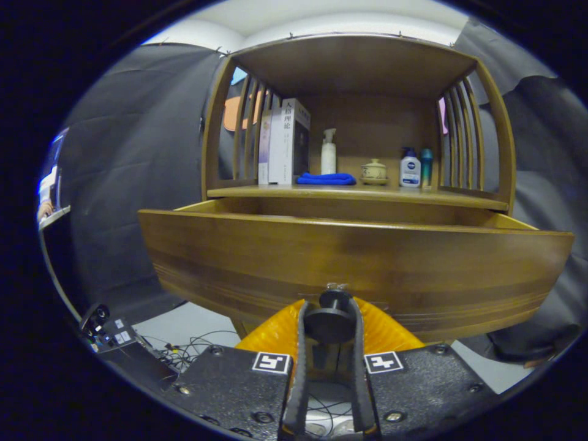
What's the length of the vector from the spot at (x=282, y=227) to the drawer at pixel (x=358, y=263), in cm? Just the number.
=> 6.4
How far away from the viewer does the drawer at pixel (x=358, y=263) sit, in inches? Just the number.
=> 5.3
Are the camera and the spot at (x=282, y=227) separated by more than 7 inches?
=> no
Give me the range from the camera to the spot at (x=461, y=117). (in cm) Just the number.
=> 29.0
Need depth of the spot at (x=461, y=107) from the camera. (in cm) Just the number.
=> 25.2
